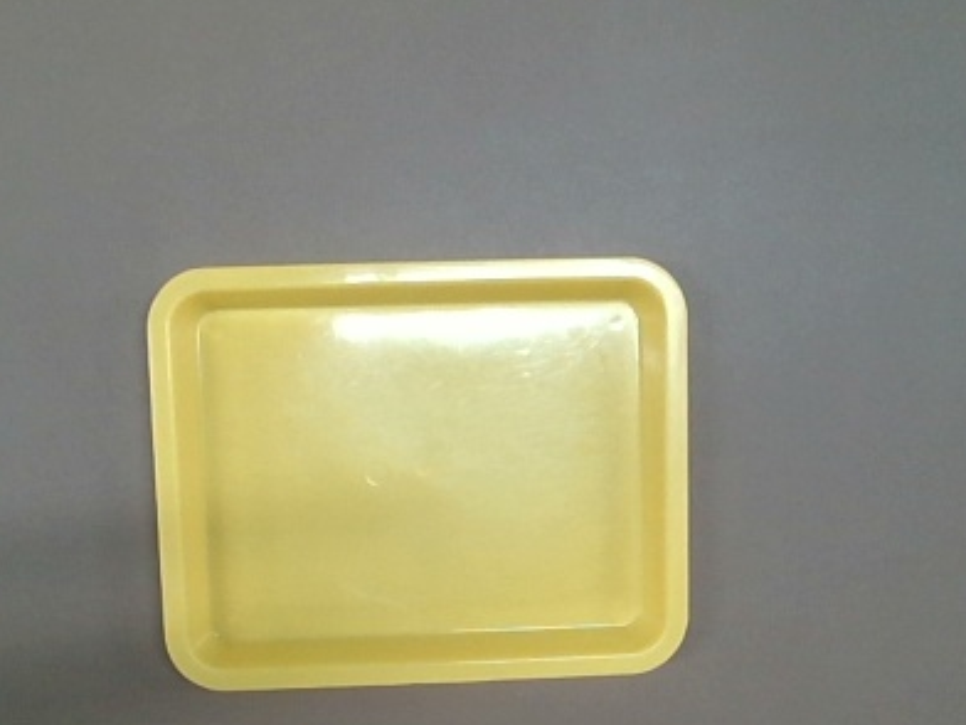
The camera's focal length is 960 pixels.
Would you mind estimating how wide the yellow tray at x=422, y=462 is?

0.329 m.

